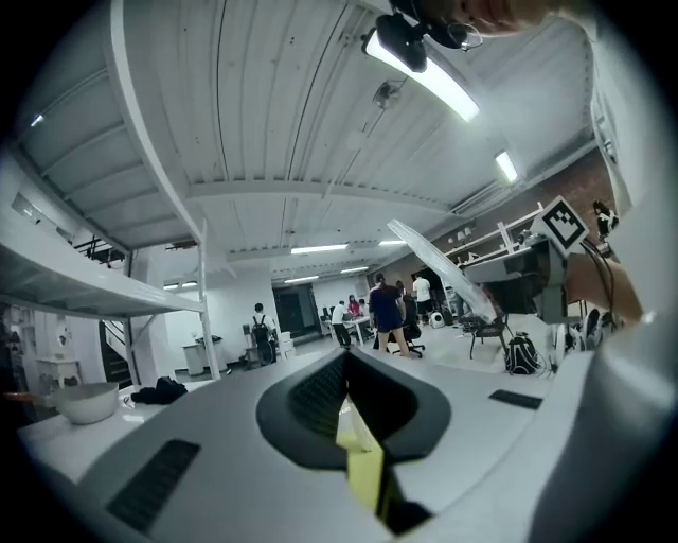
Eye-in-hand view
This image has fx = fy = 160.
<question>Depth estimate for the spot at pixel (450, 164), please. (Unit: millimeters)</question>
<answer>about 2005 millimeters</answer>
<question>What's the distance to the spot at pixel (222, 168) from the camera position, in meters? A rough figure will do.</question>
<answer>about 1.31 meters</answer>
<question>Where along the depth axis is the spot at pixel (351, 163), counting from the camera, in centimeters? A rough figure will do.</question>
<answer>about 179 centimeters</answer>
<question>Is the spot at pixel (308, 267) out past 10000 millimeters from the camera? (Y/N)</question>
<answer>N</answer>
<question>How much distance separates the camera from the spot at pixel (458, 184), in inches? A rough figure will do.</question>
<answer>about 99 inches</answer>
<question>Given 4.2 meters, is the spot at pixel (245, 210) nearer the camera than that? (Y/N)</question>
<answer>Y</answer>
